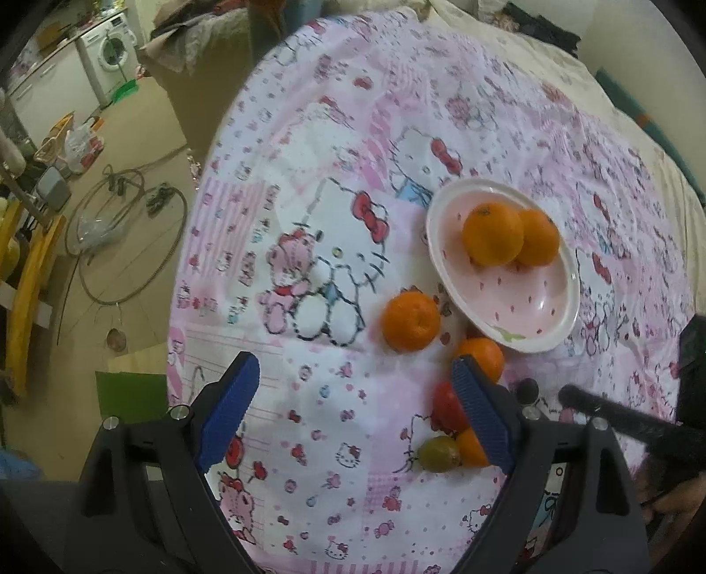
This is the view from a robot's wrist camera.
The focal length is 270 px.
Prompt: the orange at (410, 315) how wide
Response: Around 4.3 cm, I'd say.

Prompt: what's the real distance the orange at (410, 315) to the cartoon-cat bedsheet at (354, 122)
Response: Straight line: 23.2 cm.

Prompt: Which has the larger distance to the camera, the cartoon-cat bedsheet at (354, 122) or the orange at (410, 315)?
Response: The cartoon-cat bedsheet, I'd say.

